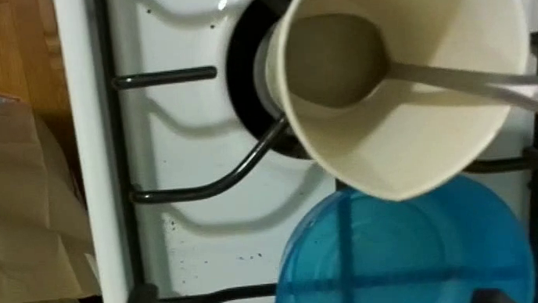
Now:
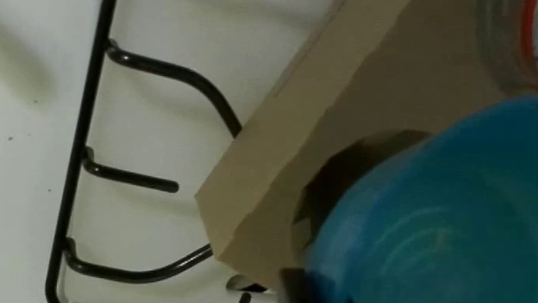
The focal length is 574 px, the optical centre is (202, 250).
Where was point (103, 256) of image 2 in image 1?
out of view
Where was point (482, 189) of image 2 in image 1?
out of view
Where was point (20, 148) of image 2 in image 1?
out of view
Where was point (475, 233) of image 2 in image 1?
out of view
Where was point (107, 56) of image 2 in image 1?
out of view
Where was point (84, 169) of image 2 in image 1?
out of view
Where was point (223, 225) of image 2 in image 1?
out of view
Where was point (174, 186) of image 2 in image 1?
out of view
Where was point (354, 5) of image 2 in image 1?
out of view
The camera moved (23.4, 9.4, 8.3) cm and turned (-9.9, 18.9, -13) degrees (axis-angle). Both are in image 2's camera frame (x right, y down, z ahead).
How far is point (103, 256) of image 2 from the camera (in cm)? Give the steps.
Same point in image 1: out of view, so can't triangulate
Depth ≈ 36.9 cm
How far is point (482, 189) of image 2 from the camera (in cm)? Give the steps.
Same point in image 1: out of view, so can't triangulate
Depth ≈ 19.1 cm
